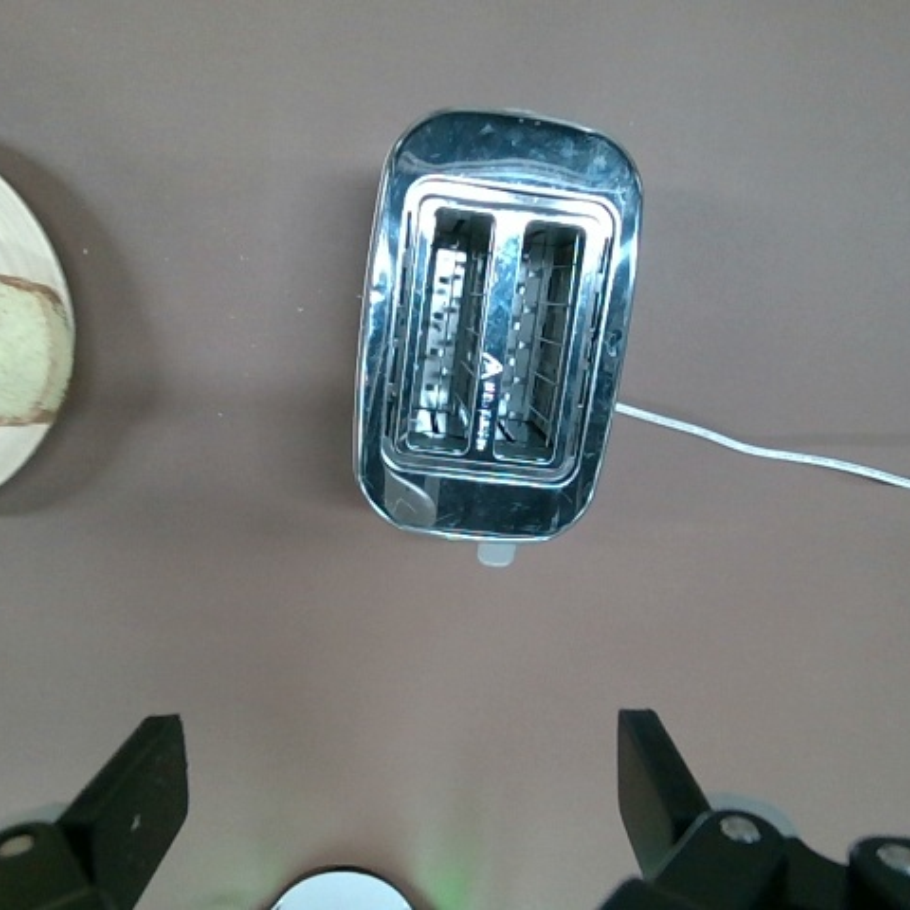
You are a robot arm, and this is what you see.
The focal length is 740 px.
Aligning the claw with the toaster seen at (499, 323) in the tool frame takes 4.2 centimetres to the right and 10.7 centimetres up.
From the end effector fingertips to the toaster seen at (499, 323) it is 29.8 centimetres.
